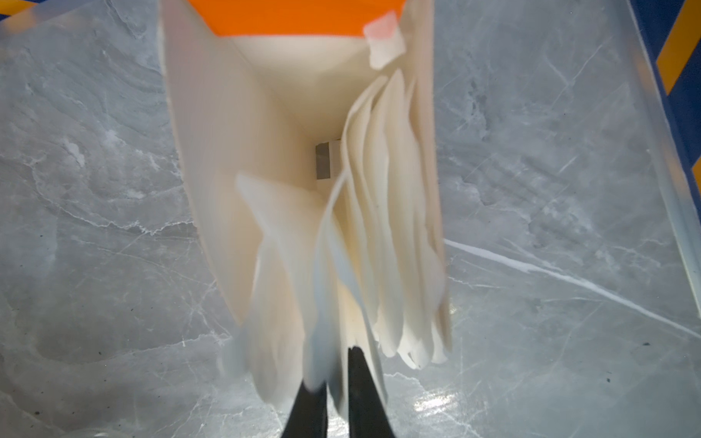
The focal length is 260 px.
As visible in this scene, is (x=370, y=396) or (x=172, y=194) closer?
(x=370, y=396)

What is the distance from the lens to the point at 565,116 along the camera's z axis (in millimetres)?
170

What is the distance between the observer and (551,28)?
0.170 meters

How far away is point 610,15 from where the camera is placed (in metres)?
0.168

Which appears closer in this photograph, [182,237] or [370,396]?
[370,396]

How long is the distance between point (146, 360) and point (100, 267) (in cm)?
7.4

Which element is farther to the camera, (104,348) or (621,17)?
(104,348)

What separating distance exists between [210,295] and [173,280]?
0.030m

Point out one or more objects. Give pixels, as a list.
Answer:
- white coffee filter (288, 293)

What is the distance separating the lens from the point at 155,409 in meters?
0.187

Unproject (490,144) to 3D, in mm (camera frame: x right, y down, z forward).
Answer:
(92, -47, 173)

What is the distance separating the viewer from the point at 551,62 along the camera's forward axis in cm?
17.0

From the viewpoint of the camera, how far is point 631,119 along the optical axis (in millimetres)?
168

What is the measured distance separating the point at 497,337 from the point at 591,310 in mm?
60

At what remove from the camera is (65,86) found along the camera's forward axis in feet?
0.614

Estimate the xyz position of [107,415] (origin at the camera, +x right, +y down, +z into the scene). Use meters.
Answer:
(-0.181, 0.137, 0.190)

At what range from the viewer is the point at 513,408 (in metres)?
0.175

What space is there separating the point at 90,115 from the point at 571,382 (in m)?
0.378
